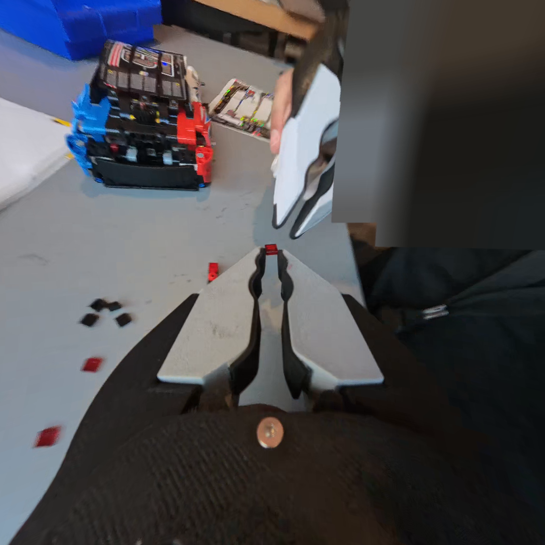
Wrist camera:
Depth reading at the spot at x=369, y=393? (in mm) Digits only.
61
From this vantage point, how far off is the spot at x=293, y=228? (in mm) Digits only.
151
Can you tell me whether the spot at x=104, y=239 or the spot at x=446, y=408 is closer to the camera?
spot at x=446, y=408
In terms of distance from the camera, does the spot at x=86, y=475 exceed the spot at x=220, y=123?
No
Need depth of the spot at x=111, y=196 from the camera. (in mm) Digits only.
222
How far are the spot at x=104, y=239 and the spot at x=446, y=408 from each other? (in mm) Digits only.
242
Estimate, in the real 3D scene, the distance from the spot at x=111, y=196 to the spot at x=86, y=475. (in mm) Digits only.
240
